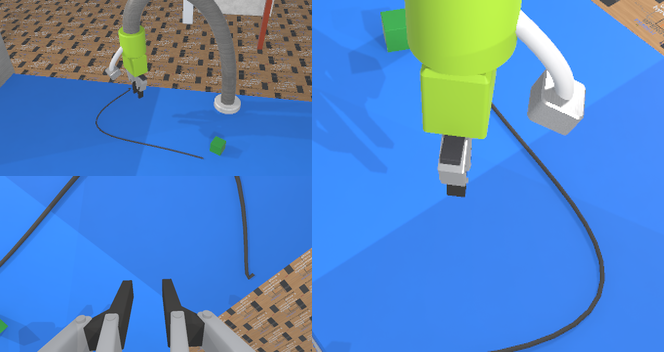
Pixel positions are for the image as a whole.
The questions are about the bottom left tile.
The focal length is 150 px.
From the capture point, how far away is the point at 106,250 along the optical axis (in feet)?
0.673

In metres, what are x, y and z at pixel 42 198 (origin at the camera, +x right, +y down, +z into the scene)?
(-0.131, -0.075, 0.178)

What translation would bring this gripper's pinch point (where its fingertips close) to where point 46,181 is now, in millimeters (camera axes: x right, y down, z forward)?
(-115, -110, 50)

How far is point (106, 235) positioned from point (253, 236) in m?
0.192

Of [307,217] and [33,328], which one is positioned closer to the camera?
[307,217]

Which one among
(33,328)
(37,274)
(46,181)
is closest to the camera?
(46,181)

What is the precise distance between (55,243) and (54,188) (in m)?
0.066

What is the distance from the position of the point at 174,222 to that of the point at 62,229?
14.1 cm

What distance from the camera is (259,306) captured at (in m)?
1.224

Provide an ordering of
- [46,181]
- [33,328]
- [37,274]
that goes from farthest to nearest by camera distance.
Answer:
1. [33,328]
2. [37,274]
3. [46,181]

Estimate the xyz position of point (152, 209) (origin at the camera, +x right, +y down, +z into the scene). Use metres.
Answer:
(-0.004, -0.066, 0.186)

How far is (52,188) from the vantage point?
0.174 m

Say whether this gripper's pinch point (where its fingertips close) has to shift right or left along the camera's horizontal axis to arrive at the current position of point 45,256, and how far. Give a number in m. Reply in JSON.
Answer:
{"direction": "left", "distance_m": 0.142}

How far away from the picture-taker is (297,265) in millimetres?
1084

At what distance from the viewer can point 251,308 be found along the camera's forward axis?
1.229 m

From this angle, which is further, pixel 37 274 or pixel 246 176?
pixel 37 274

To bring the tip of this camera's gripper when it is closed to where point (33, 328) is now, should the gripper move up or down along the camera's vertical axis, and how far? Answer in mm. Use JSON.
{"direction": "down", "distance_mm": 87}

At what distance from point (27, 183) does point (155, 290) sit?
0.663 ft

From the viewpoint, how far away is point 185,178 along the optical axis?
0.174 m

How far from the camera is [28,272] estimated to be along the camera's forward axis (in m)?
0.215

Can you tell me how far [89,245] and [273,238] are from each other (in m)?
0.244

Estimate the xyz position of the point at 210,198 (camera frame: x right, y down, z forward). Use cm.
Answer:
(6.5, -7.8, 18.3)

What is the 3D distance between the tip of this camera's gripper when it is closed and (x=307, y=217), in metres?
0.228

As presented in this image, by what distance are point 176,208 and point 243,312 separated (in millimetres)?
1342

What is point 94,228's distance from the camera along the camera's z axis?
0.634ft

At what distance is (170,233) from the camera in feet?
0.651
